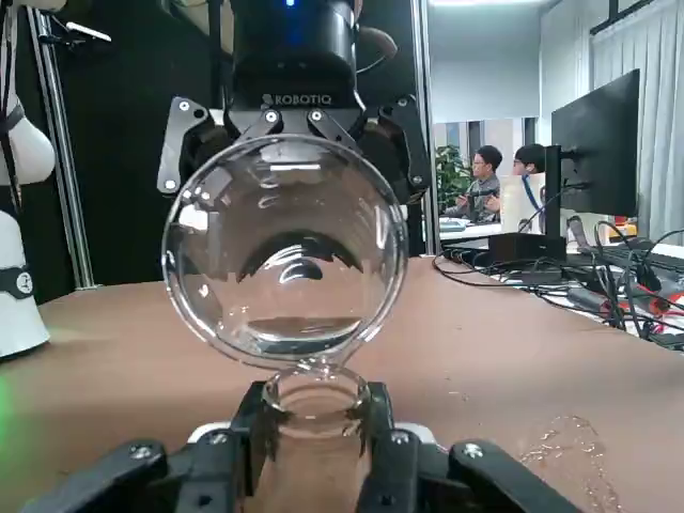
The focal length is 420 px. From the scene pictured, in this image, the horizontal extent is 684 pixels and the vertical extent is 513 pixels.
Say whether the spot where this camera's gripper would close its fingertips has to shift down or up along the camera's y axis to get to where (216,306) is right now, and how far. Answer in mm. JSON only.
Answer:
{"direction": "up", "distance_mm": 36}

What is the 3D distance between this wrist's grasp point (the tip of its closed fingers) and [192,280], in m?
0.067

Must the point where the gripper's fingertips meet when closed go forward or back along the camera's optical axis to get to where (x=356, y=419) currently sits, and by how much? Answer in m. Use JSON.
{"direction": "back", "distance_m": 0.022}

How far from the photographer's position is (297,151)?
16.5cm

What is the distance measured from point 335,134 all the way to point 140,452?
0.166 metres

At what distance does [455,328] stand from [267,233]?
0.566 meters

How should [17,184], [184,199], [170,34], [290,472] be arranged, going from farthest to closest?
1. [170,34]
2. [17,184]
3. [184,199]
4. [290,472]

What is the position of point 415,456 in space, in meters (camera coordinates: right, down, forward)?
(0.018, 0.049, 0.101)

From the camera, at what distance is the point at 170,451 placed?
38.8cm

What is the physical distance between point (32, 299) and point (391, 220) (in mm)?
799

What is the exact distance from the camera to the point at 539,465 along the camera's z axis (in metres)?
0.331

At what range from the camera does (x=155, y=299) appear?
1.088m

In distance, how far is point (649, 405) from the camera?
15.96 inches

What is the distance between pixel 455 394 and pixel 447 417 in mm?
49

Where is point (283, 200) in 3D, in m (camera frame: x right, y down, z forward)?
(-0.024, -0.023, 0.168)

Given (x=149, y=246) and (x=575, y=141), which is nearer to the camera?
(x=575, y=141)

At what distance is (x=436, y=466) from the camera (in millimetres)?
107

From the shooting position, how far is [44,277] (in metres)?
1.166

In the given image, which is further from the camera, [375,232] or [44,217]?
[44,217]

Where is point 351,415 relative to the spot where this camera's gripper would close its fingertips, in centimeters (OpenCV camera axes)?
(1.1, -0.3, -2.1)

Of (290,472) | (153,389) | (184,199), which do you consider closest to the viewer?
(290,472)

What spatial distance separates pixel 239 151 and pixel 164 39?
138.4 centimetres

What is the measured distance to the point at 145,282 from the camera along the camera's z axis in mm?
1374

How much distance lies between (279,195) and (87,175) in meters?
1.405

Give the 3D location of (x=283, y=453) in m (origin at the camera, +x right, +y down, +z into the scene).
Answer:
(-0.019, 0.064, 0.135)

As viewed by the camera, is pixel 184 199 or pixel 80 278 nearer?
pixel 184 199

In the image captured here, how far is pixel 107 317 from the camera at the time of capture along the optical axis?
0.928 metres
